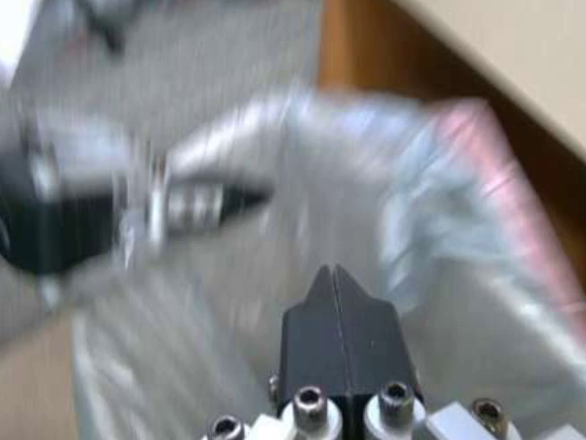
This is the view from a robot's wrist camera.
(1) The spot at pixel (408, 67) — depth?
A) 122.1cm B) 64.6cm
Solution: B
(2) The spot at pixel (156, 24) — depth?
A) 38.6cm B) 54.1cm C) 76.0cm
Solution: C
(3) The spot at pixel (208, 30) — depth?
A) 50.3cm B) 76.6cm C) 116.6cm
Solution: B
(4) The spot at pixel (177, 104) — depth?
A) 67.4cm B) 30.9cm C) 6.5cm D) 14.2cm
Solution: A
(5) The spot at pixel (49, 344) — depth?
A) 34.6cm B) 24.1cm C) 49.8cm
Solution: C
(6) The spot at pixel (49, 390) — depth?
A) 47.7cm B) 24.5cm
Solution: A
